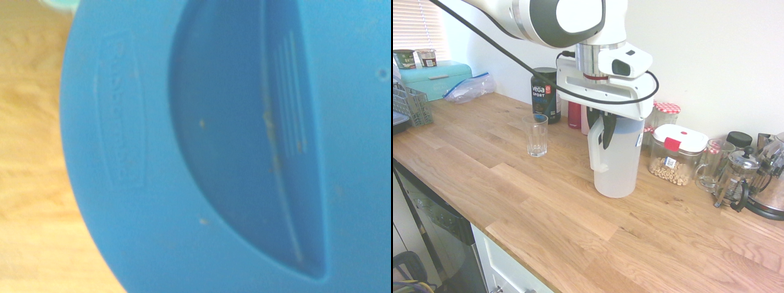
**Question:** How far into the scene is point (56, 33), counting from the camera?
Options: 38.2 cm | 59.2 cm
**Answer:** 38.2 cm

**Question:** Distance of point (65, 262) relative to point (56, 33)?
Options: 22.6 cm | 34.8 cm
**Answer:** 22.6 cm

**Question:** Find the depth of point (61, 235).
Options: 11.8 cm | 34.1 cm | 16.9 cm | 24.0 cm
**Answer:** 34.1 cm

**Question:** Looking at this photo, what's the depth of point (65, 262)?
Options: 33.6 cm | 22.1 cm
**Answer:** 33.6 cm

**Question:** What's the spatial distance between point (19, 92) and point (54, 18)?
Options: 8.5 cm | 15.4 cm | 28.1 cm | 51.1 cm
**Answer:** 8.5 cm

